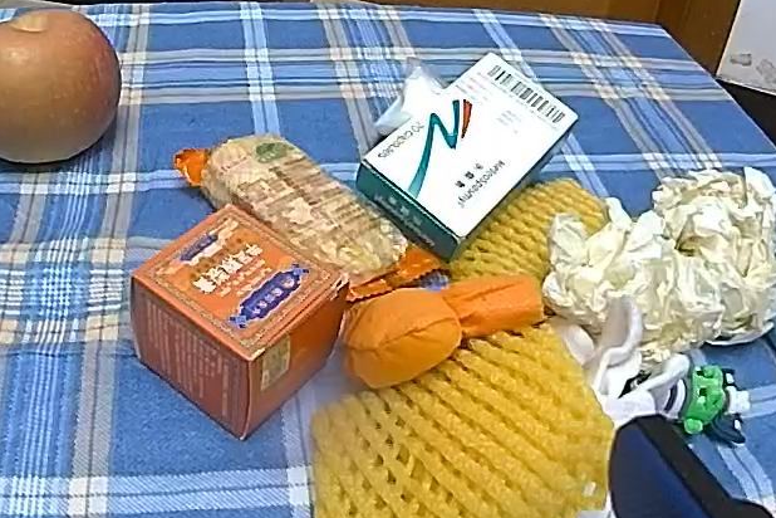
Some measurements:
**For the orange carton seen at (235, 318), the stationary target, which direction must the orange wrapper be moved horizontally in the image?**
Left.

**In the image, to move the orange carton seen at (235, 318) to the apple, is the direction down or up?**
Up.

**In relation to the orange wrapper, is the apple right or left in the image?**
Left.

